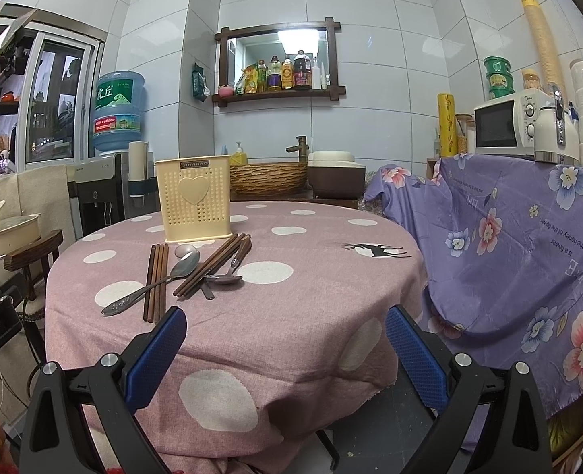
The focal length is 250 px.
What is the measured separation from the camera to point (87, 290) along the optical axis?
0.767ft

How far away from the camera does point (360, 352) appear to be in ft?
0.739

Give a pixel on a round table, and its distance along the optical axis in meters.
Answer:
(325, 299), 0.243 meters

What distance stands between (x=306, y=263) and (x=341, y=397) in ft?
0.595

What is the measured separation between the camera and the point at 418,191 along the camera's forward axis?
862 millimetres

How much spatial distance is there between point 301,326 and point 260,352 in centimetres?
4.3

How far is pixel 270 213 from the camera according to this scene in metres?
0.674

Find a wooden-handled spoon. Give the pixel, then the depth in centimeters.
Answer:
(241, 252), 35.9 centimeters

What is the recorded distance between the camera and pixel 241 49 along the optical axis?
1.203 metres

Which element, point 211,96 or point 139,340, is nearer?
point 139,340

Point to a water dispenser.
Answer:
(118,110)

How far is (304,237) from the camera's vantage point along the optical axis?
0.459m

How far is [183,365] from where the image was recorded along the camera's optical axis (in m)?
0.164

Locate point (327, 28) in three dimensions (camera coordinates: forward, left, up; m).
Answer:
(1.072, -0.221, 1.235)

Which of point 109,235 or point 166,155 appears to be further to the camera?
point 166,155

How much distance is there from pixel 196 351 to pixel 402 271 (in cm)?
26.1

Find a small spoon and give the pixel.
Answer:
(185, 252)

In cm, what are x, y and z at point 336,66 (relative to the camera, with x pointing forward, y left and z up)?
(115.0, -26.3, 96.7)

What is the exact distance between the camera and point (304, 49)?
117.0 cm

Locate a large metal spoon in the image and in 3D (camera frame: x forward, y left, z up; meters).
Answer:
[156, 285], at (0.254, 0.157, -0.057)

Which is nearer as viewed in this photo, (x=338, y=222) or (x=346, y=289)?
(x=346, y=289)

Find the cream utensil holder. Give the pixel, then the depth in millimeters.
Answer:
(194, 198), 421 millimeters

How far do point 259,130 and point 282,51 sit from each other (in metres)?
0.535
